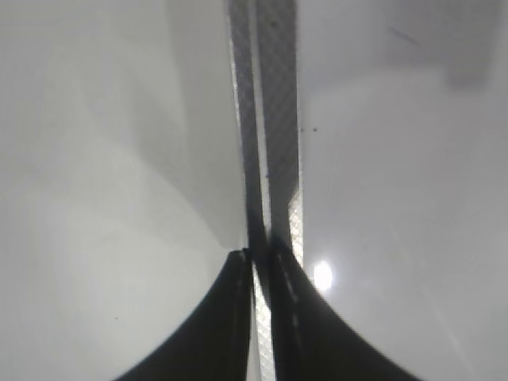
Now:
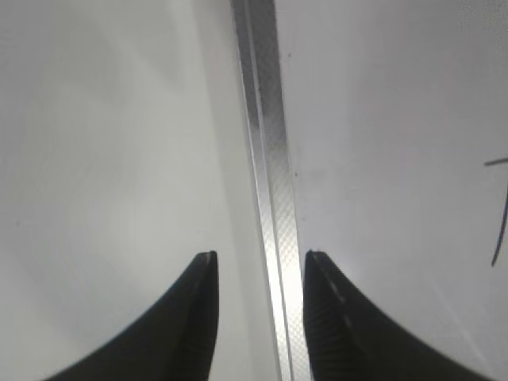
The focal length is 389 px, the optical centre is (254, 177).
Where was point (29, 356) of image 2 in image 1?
out of view
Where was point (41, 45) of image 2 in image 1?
out of view
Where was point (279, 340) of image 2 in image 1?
out of view
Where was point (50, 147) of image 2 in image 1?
out of view
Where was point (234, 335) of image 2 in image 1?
out of view
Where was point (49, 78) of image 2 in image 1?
out of view
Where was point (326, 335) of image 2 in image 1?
on the gripper
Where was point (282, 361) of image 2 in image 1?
out of view
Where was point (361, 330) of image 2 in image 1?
on the gripper
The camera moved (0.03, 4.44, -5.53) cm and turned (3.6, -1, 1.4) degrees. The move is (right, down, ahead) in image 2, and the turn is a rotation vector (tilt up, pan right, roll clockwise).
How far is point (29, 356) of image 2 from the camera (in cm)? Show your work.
In image 1: out of view, so can't triangulate
Depth ≈ 22.4 cm
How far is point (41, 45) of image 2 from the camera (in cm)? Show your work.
In image 1: out of view, so can't triangulate
Depth ≈ 16.1 cm
